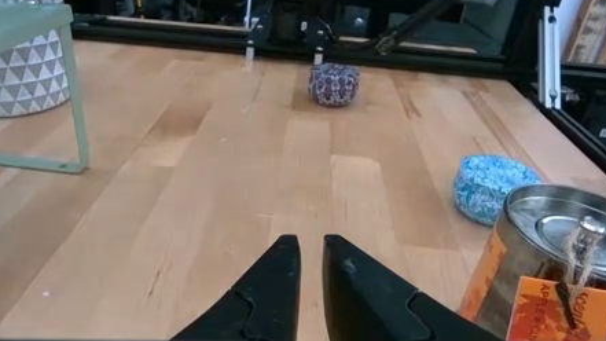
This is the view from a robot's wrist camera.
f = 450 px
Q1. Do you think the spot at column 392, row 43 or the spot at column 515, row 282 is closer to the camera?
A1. Of the spot at column 392, row 43 and the spot at column 515, row 282, the shallower in depth is the spot at column 515, row 282.

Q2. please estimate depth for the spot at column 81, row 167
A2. From where the picture was taken, the spot at column 81, row 167 is about 0.381 metres away.

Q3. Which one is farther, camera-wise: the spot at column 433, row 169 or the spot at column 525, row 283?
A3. Between the spot at column 433, row 169 and the spot at column 525, row 283, the greater distance from the camera belongs to the spot at column 433, row 169.

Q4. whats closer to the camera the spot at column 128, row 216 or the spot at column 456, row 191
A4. Of the spot at column 128, row 216 and the spot at column 456, row 191, nearest the camera position is the spot at column 128, row 216.

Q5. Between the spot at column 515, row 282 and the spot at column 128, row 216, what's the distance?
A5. Measured in 3D, the distance from the spot at column 515, row 282 to the spot at column 128, row 216 is 0.265 metres.

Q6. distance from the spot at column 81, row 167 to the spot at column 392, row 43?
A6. A string stretched from the spot at column 81, row 167 to the spot at column 392, row 43 would measure 0.524 metres.

